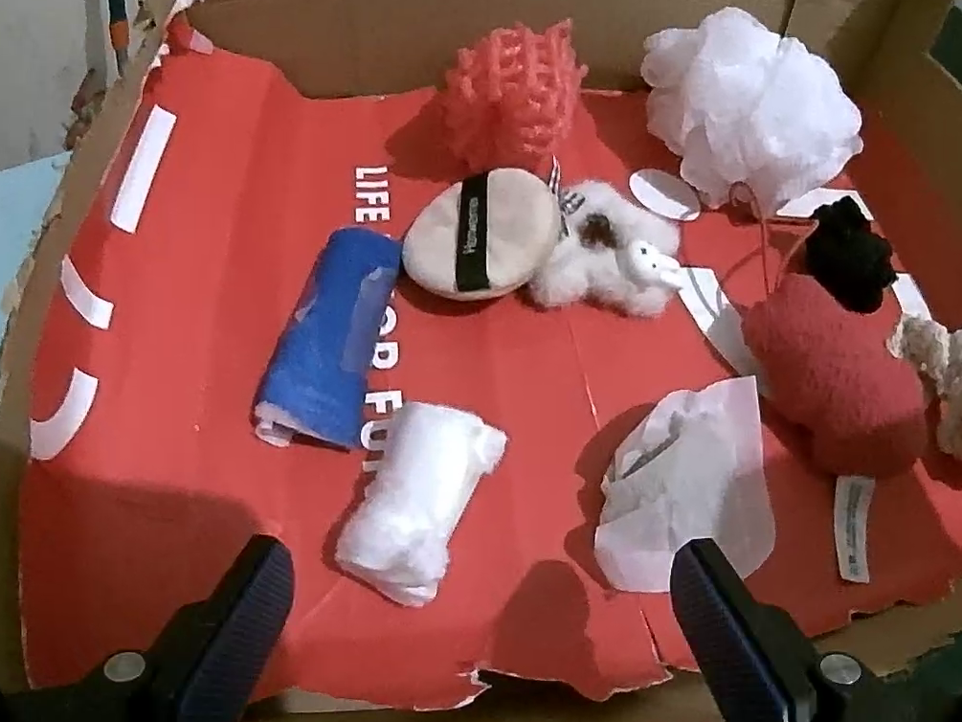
(1) Using depth, how far is the white bath pouf seen at (755, 104) from the blue roll seen at (328, 341)?
Solution: About 17.4 cm
(2) Using depth, how far is the cardboard box seen at (895, 29) from the white roll seen at (417, 509)?
Solution: About 33.1 cm
(3) how wide the white roll seen at (417, 509) is?
Solution: About 2.3 cm
(4) What's the range from the camera to the blue roll seen at (328, 341)?
Solution: About 16.2 cm
